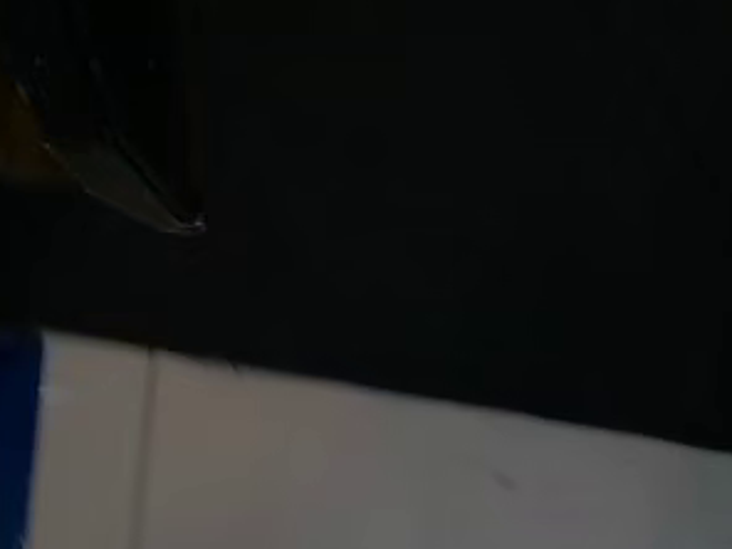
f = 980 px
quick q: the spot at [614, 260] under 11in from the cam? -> no
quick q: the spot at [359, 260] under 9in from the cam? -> no
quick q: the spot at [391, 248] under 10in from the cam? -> no
